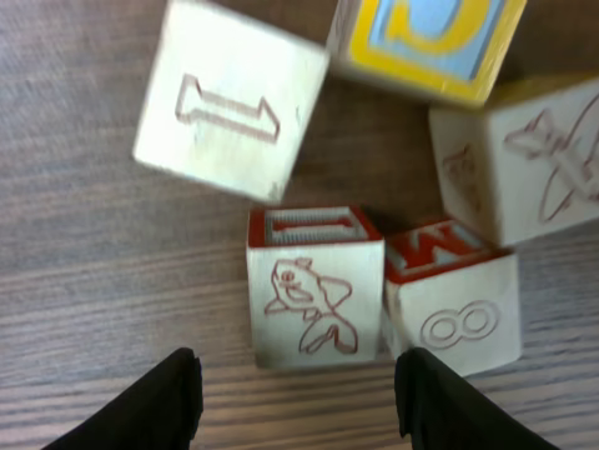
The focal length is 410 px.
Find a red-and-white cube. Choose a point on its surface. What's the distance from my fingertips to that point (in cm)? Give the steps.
Where the fingertips would meet: at (302, 369), depth ~ 9.5 cm
Red-and-white cube: at (449, 274), depth ~ 9.0 cm
Forward = object depth - fingertip depth = 9.0 - 9.5 = -0.5 cm
Right of the fingertips ~ 3.3 cm
Down from the fingertips ~ -2.3 cm
Distance = sqrt(forward**2 + right**2 + down**2) = sqrt((-0.5)**2 + 3.3**2 + (-2.3)**2) = 4.1 cm
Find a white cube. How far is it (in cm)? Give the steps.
Location: (238, 73)
Edge pixels: (152, 75), (305, 124)
Apparent size = sqrt((305 - 152)**2 + (124 - 75)**2) = 161 px
Real size ~ 2.8 cm
Distance = focal length * real size / apparent size = 410 * 2.8 / 161 = 7.1 cm
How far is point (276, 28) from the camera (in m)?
0.097
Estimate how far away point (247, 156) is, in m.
0.077
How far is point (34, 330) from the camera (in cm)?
11.7
